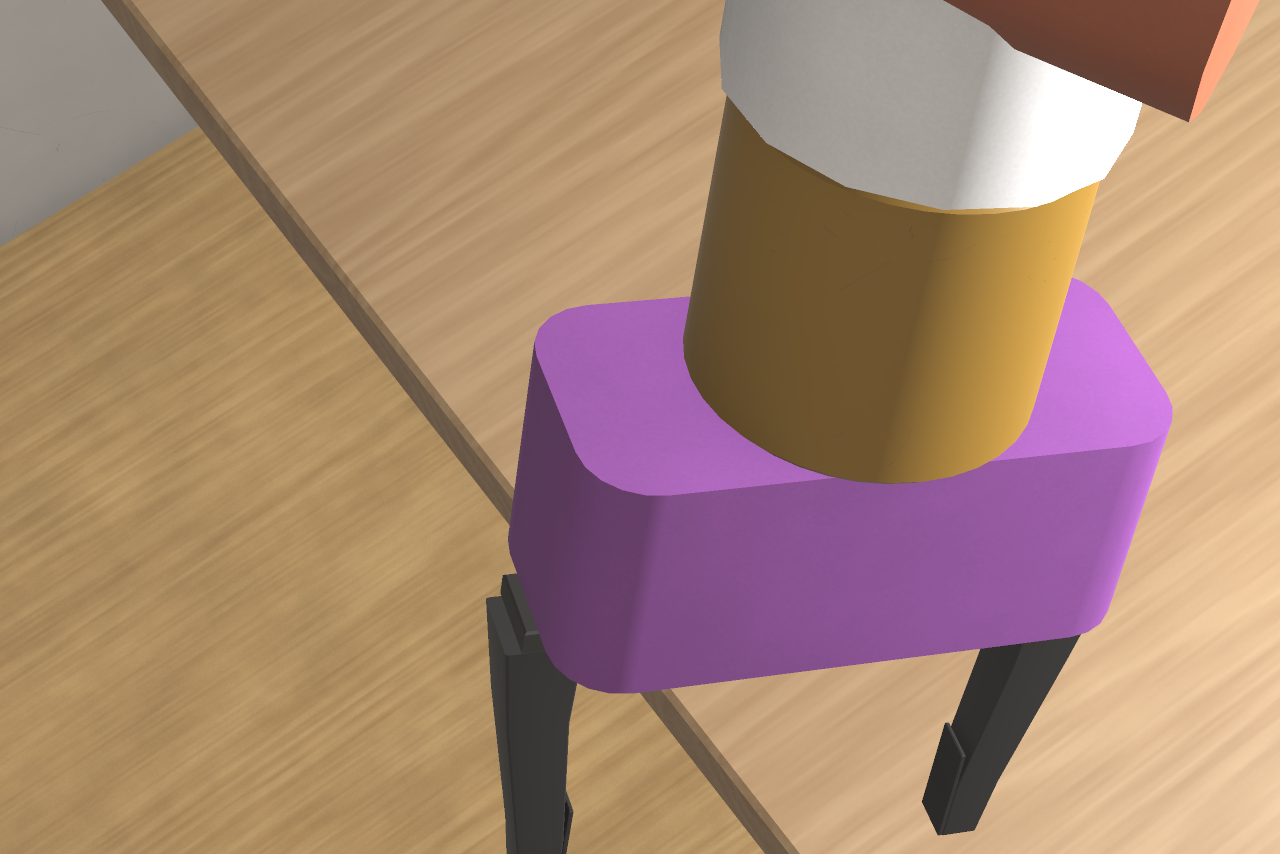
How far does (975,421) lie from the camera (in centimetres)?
49.0

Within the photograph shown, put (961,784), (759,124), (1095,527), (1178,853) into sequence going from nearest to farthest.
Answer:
(759,124), (1095,527), (961,784), (1178,853)

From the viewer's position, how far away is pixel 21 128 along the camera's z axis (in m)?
1.555

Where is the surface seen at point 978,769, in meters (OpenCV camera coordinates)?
(0.075, 0.076, 0.607)

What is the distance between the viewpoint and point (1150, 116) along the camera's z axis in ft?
2.787

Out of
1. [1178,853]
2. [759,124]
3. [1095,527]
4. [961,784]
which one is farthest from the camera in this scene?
[1178,853]

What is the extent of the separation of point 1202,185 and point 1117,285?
4.5 cm

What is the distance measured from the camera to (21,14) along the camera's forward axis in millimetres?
1473

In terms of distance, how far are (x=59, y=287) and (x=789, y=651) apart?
1.166 m

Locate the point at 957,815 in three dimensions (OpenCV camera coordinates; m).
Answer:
(0.071, 0.087, 0.616)

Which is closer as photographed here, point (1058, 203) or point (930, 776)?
point (1058, 203)

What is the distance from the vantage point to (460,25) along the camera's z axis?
2.832 ft

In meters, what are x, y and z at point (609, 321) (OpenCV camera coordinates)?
(-0.006, -0.020, 0.523)

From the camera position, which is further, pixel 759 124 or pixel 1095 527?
pixel 1095 527

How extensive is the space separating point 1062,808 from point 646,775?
0.755 m

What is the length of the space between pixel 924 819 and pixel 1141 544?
10.5 cm

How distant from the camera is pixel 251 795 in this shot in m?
1.495

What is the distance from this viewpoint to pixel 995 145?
0.443 metres

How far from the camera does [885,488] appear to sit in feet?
1.651

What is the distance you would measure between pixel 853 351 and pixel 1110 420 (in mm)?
70

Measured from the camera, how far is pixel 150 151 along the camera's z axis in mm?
1658

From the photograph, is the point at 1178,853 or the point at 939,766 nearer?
the point at 939,766

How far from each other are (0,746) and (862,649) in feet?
3.475
